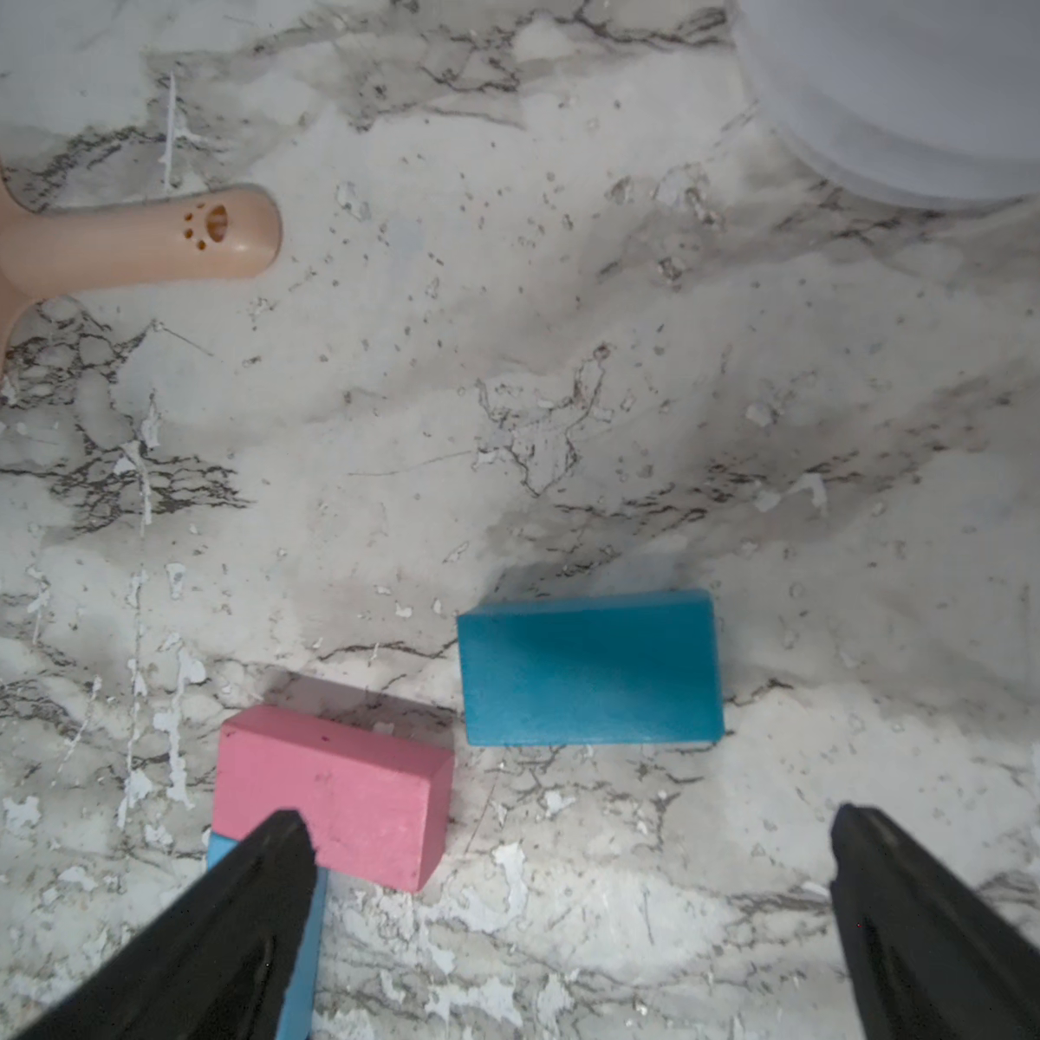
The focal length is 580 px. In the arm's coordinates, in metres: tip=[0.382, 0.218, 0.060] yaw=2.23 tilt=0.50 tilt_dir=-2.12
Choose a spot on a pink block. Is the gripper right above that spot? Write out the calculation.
Pink block: at (334, 793)
Where the gripper would land: (592, 759)
Offset right in the picture ≈ -0.066 m
Offset up in the picture ≈ -0.015 m
Picture right, in the arm's axes = (cos(yaw), sin(yaw)) = (cos(2.23), sin(2.23)) = (-0.612, 0.790)
Picture up, in the arm's axes = (-sin(yaw), cos(yaw)) = (-0.790, -0.612)
Move = offset right · picture right + offset up · picture up = -0.066 · (-0.612, 0.790) + (-0.015) · (-0.790, -0.612) = (0.052, -0.043) m
Target = tip + move = (0.382, 0.218) + (0.052, -0.043) = (0.434, 0.175) m
Length of the move = √(0.052² + (-0.043)²) = 0.067 m
Lined up (within 0.02 m)? 0.067 ≥ 0.02, so no
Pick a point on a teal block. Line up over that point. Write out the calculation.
Teal block: at (588, 667)
Where the gripper would land: (592, 759)
Offset right in the picture ≈ -0.002 m
Offset up in the picture ≈ 0.019 m
Picture right, in the arm's axes = (cos(yaw), sin(yaw)) = (cos(2.23), sin(2.23)) = (-0.612, 0.790)
Picture up, in the arm's axes = (-sin(yaw), cos(yaw)) = (-0.790, -0.612)
Move = offset right · picture right + offset up · picture up = -0.002 · (-0.612, 0.790) + 0.019 · (-0.790, -0.612) = (-0.014, -0.013) m
Target = tip + move = (0.382, 0.218) + (-0.014, -0.013) = (0.368, 0.205) m
Length of the move = √((-0.014)² + (-0.013)²) = 0.019 m
Lined up to begin with (within 0.02 m)? 0.019 < 0.02, so yes
